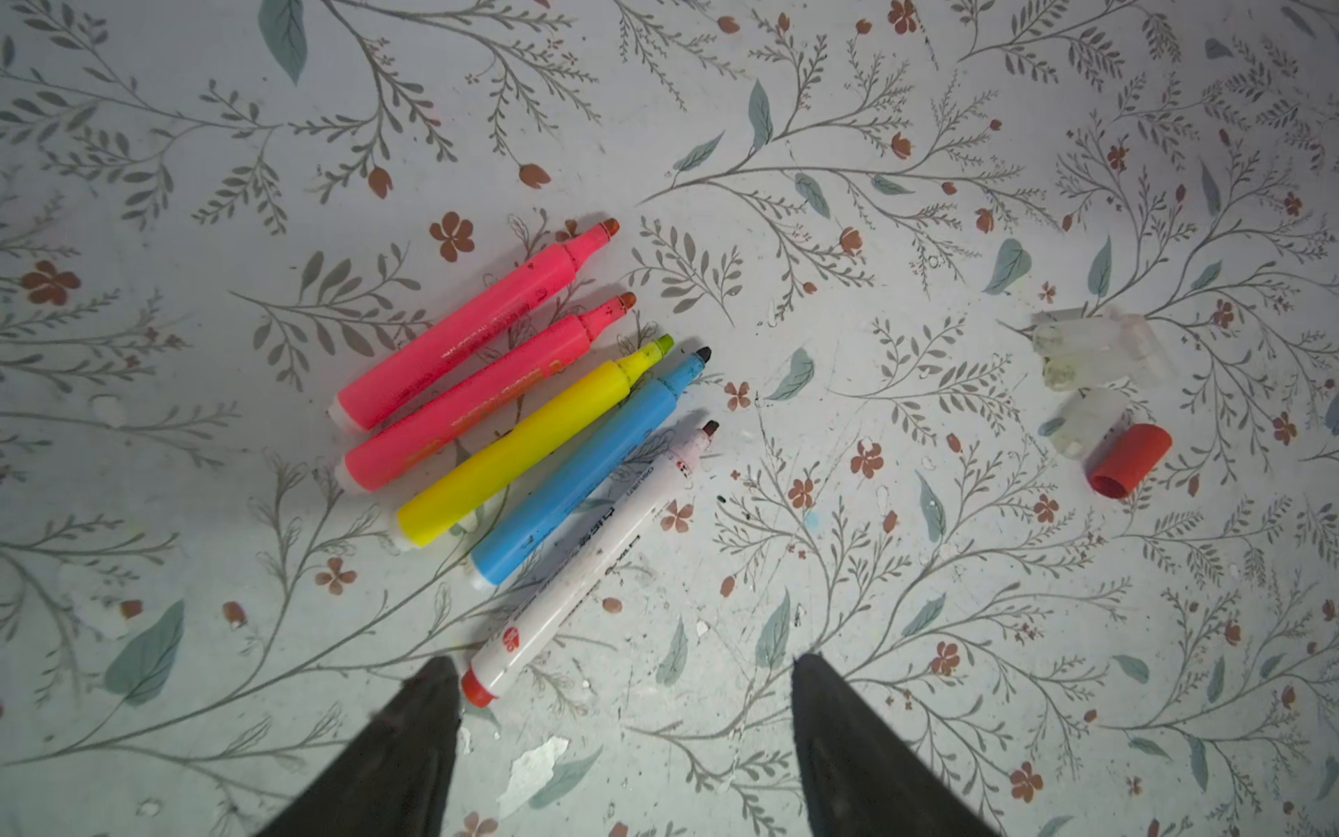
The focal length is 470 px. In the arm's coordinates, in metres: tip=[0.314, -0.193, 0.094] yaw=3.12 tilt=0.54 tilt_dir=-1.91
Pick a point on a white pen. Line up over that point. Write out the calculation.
White pen: pixel (611, 538)
Going straight down, the gripper lands at: (584, 570)
Offset right in the image ≈ 0.010 m
Offset up in the image ≈ 0.010 m
Image right, in the arm's axes = (cos(yaw), sin(yaw)) = (cos(3.12), sin(3.12)) = (-1.000, 0.022)
Image up, in the arm's axes = (-sin(yaw), cos(yaw)) = (-0.022, -1.000)
Move = offset right * image right + offset up * image up = 0.010 * (-1.000, 0.022) + 0.010 * (-0.022, -1.000) = (-0.010, -0.010) m
New position = tip + move = (0.314, -0.193) + (-0.010, -0.010) = (0.304, -0.203) m
Distance to move = sqrt((-0.010)^2 + (-0.010)^2) = 0.014 m
Already lined up (within 0.02 m)? 0.014 < 0.02, so yes
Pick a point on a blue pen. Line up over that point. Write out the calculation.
Blue pen: pixel (518, 536)
Going straight down, the gripper lands at: (584, 570)
Offset right in the image ≈ -0.024 m
Offset up in the image ≈ 0.013 m
Image right, in the arm's axes = (cos(yaw), sin(yaw)) = (cos(3.12), sin(3.12)) = (-1.000, 0.022)
Image up, in the arm's axes = (-sin(yaw), cos(yaw)) = (-0.022, -1.000)
Move = offset right * image right + offset up * image up = -0.024 * (-1.000, 0.022) + 0.013 * (-0.022, -1.000) = (0.024, -0.014) m
New position = tip + move = (0.314, -0.193) + (0.024, -0.014) = (0.338, -0.207) m
Distance to move = sqrt(0.024^2 + (-0.014)^2) = 0.028 m
Already lined up (within 0.02 m)? 0.028 >= 0.02, so no
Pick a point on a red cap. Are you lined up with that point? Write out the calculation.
Red cap: pixel (1141, 448)
Going straight down, the gripper lands at: (584, 570)
Offset right in the image ≈ 0.276 m
Offset up in the image ≈ 0.039 m
Image right, in the arm's axes = (cos(yaw), sin(yaw)) = (cos(3.12), sin(3.12)) = (-1.000, 0.022)
Image up, in the arm's axes = (-sin(yaw), cos(yaw)) = (-0.022, -1.000)
Move = offset right * image right + offset up * image up = 0.276 * (-1.000, 0.022) + 0.039 * (-0.022, -1.000) = (-0.277, -0.033) m
New position = tip + move = (0.314, -0.193) + (-0.277, -0.033) = (0.037, -0.226) m
Distance to move = sqrt((-0.277)^2 + (-0.033)^2) = 0.279 m
Lined up (within 0.02 m)? 0.279 >= 0.02, so no
